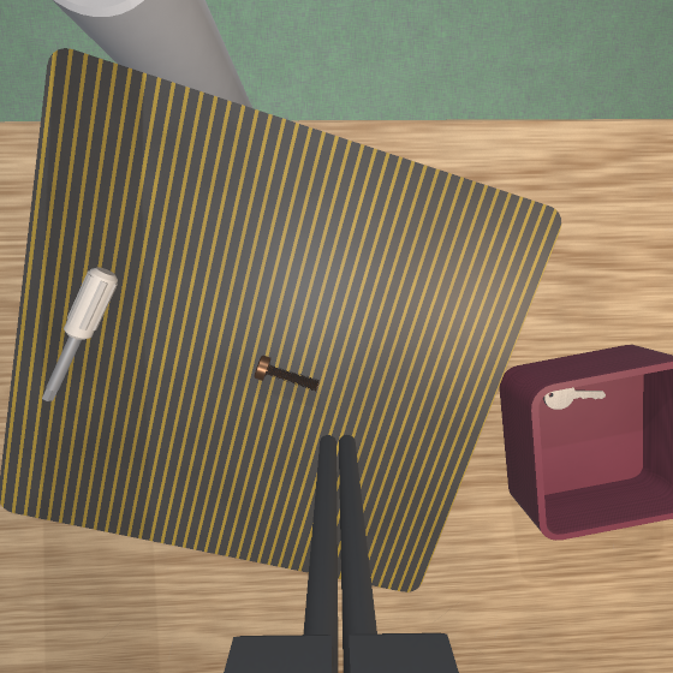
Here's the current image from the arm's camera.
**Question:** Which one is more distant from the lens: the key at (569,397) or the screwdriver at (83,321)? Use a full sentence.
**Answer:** Comparing how far the key at (569,397) and the screwdriver at (83,321) are from the camera, the farther is the key.

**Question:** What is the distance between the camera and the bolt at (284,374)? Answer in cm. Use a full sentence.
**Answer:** Along the camera's viewing axis, the bolt at (284,374) is 27.3 cm out.

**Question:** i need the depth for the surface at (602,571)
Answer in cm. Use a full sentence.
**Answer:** The range from the camera to the surface at (602,571) is 34.3 cm.

